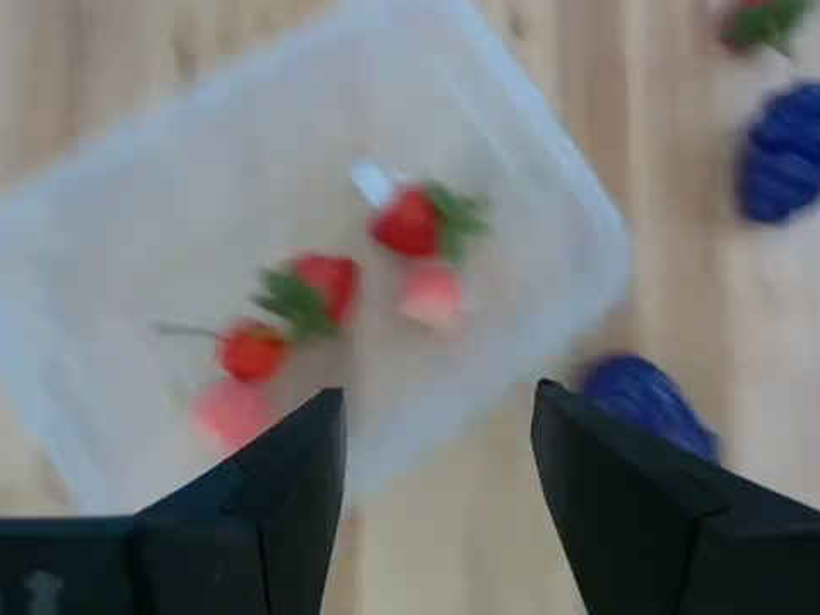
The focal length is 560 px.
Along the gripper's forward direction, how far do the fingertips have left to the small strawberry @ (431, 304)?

Approx. 0.112 m.

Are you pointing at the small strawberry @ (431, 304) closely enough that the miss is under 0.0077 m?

Nope.

